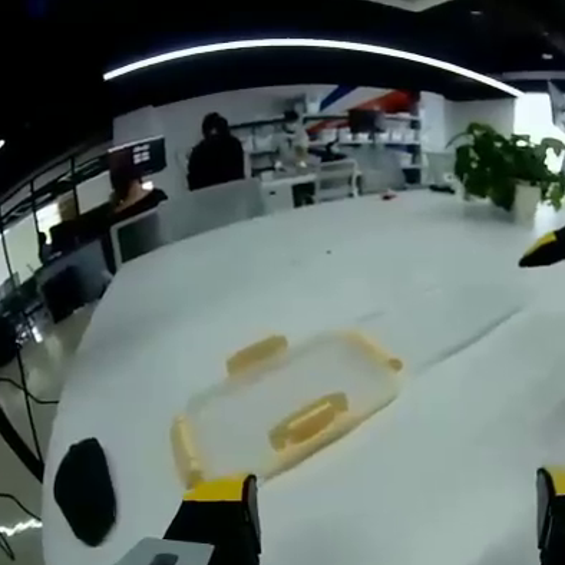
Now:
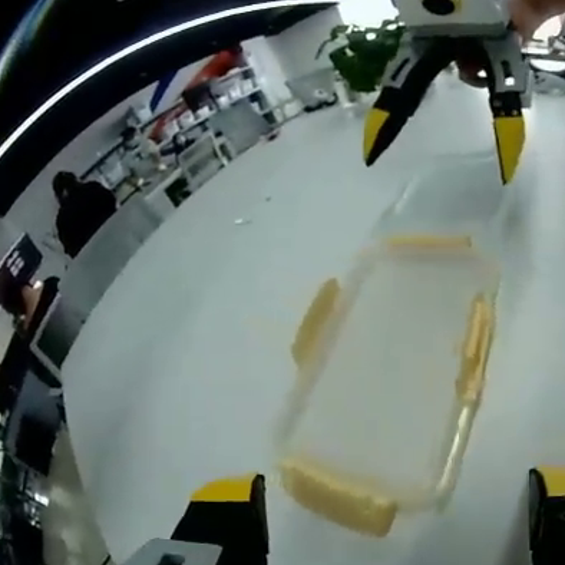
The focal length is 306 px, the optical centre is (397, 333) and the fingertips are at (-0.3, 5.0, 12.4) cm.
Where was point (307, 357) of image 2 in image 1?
[237, 374]
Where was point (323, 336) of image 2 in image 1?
[256, 368]
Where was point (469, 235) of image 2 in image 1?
[403, 360]
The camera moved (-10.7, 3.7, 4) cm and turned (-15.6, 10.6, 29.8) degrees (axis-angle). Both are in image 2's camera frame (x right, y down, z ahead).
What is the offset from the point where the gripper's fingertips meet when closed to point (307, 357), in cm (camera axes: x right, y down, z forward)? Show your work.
In image 1: (237, 374)
Lens distortion: too large to triangulate
Depth: about 18.5 cm
Right of the camera: about -5.6 cm
Down from the camera: about 1.5 cm
Offset = (right, down, depth) - fingertips = (-5.6, 1.5, 18.5) - (-0.3, 5.0, 12.4) = (-5.3, -3.5, 6.1) cm
Would closing now pinch that exact spot? no
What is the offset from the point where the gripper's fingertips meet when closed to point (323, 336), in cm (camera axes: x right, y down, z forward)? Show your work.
In image 1: (256, 368)
Lens distortion: too large to triangulate
Depth: about 19.7 cm
Right of the camera = (x - centre x) * depth / focal length = (323 - 397) * 19.7 / 306 = -4.8 cm
Down from the camera = (y - centre y) * depth / focal length = (336 - 333) * 19.7 / 306 = 0.2 cm
Offset = (right, down, depth) - fingertips = (-4.8, 0.2, 19.7) - (-0.3, 5.0, 12.4) = (-4.5, -4.8, 7.3) cm
Would closing now pinch that exact spot? no
